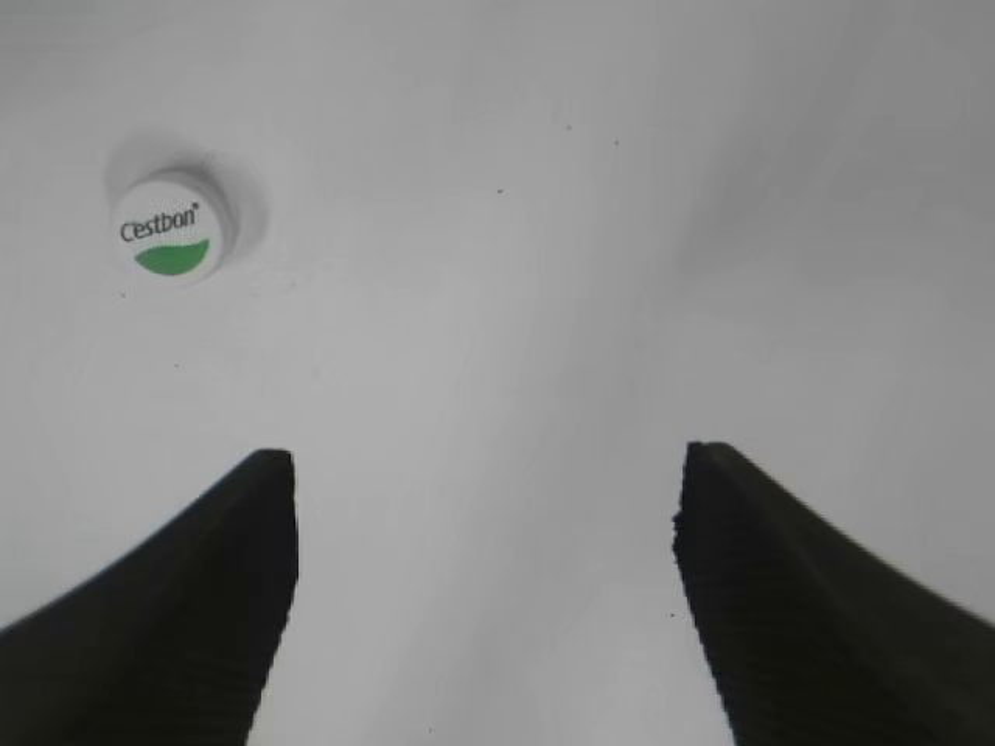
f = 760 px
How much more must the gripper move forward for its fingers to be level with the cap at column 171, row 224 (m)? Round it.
0.11 m
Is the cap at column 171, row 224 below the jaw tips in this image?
no
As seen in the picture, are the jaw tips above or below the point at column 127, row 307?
below
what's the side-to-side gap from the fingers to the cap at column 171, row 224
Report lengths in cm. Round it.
9 cm to the left
